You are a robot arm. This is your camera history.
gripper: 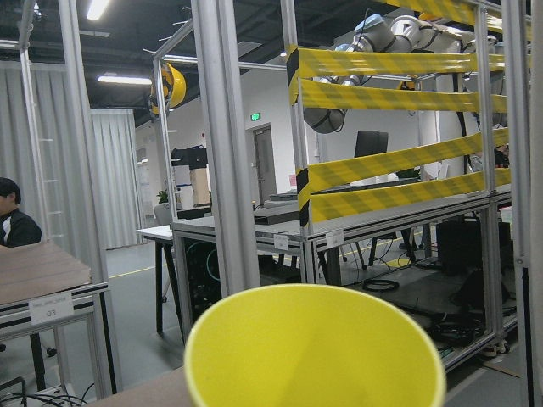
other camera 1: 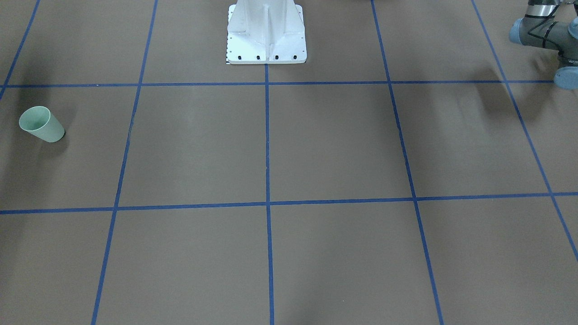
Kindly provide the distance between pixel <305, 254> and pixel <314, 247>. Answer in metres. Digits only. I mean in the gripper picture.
0.035
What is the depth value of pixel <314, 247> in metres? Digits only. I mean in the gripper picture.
1.201
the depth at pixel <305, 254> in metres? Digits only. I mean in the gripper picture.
1.195
